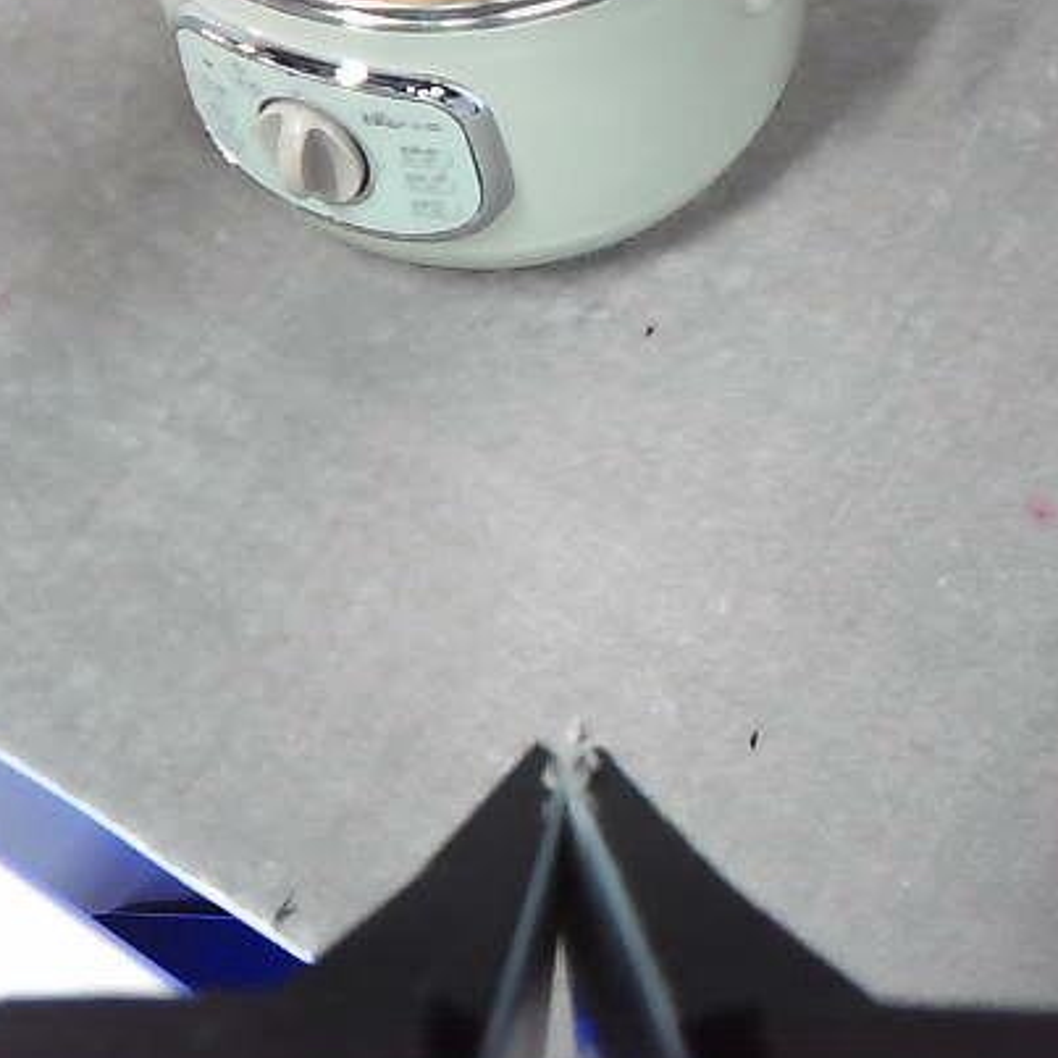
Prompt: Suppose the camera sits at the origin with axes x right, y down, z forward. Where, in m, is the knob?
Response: -0.086, -0.128, 0.388

